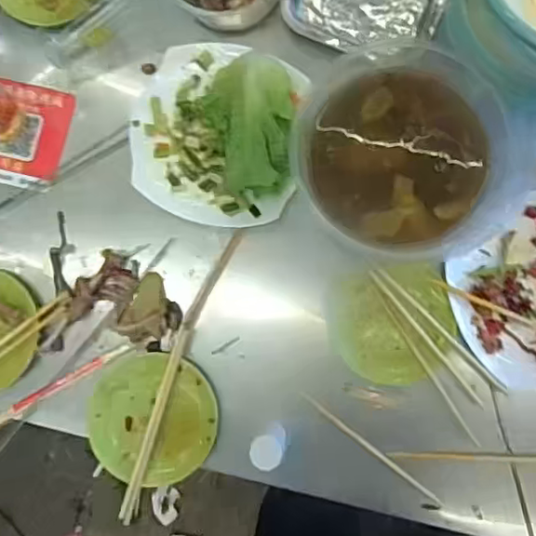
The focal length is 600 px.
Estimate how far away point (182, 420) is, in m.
0.71
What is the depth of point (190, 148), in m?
0.70
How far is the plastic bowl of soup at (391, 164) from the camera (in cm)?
69.8
